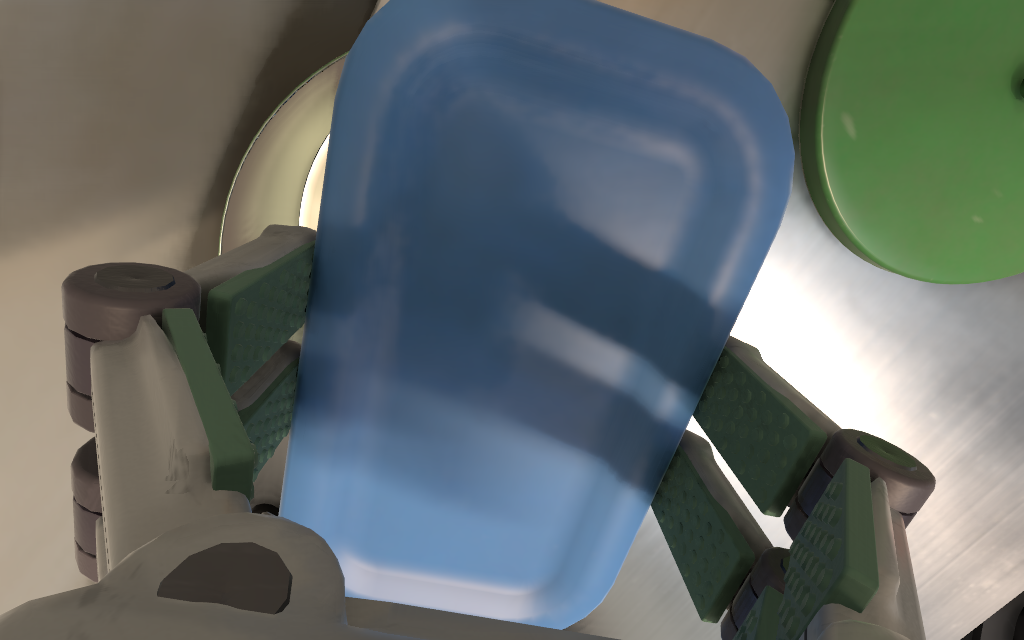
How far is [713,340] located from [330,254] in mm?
89

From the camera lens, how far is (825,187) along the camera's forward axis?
25.3 centimetres

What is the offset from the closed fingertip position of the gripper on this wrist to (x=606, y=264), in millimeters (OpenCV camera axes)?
(24, -29, -14)

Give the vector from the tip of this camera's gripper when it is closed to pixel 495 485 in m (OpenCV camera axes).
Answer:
(-0.002, 0.029, 0.008)

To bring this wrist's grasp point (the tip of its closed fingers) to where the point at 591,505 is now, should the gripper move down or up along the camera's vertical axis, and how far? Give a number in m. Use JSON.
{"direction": "down", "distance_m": 0.035}

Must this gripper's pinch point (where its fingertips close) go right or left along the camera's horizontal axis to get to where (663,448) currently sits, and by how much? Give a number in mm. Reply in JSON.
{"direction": "right", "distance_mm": 42}

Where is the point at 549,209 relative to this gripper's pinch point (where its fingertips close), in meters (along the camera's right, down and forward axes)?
(0.011, -0.040, -0.019)

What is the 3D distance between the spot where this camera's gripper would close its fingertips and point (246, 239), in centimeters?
13.8

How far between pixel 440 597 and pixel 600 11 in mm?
154

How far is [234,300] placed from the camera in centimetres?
7.8

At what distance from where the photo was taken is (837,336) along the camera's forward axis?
11.89 inches

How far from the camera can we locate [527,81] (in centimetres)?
10.0

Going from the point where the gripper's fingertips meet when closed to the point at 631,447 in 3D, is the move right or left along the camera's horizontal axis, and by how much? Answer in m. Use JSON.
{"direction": "right", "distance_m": 0.033}

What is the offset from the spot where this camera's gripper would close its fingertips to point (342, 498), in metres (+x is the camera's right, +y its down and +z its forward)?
(-0.043, 0.032, 0.007)

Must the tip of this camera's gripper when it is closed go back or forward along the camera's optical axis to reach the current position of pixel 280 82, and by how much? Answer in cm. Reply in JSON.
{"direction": "forward", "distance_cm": 5.8}

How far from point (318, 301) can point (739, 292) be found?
9.5cm

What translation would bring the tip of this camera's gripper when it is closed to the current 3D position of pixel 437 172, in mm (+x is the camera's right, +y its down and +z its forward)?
(-13, -47, -22)

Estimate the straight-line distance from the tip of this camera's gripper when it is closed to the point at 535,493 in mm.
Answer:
34

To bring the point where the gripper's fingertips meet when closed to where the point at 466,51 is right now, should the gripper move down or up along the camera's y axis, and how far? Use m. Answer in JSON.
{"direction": "up", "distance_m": 0.067}

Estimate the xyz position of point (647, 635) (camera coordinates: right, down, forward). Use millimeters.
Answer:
(106, 247, 392)
